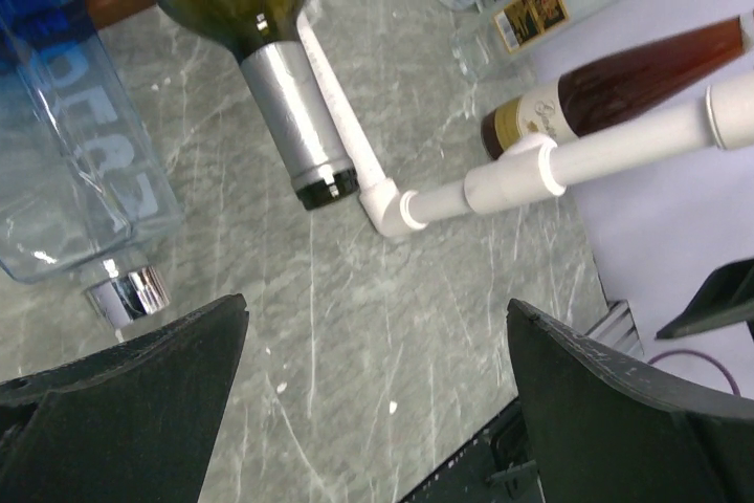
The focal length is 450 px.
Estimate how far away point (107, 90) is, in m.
0.229
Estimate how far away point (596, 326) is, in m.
0.637
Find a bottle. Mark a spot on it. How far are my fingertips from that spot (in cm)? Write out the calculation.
Where the fingertips would meet: at (375, 307), depth ≈ 14.9 cm
Bottle: at (621, 84), depth ≈ 42.4 cm
Forward = object depth - fingertip depth = 42.4 - 14.9 = 27.5 cm
Right of the fingertips ≈ 22.1 cm
Down from the fingertips ≈ -17.8 cm
Distance = √(forward² + right² + down²) = √(27.5² + 22.1² + (-17.8)²) = 39.5 cm
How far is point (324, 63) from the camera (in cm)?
36.8
